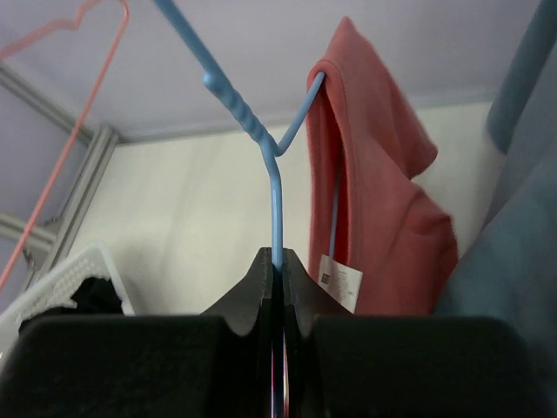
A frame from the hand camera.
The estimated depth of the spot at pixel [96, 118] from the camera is 81.6 centimetres.
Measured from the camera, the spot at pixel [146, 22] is 54.0 centimetres away.
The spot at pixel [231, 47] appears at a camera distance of 56.1 centimetres.
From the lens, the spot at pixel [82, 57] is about 63.4 centimetres away.
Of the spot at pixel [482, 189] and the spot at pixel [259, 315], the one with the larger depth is the spot at pixel [482, 189].
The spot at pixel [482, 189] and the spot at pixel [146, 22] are 57.5 centimetres apart.
